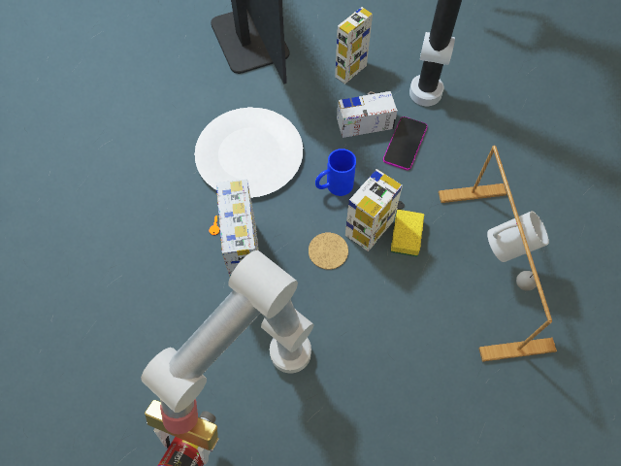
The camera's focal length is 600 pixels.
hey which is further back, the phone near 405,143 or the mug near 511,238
the phone

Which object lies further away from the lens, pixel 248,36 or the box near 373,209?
pixel 248,36

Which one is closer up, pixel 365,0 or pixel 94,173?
pixel 94,173

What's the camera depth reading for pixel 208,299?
roughly 1.3 m

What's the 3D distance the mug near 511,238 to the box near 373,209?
roughly 0.3 m

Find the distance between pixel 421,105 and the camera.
roughly 1.6 m

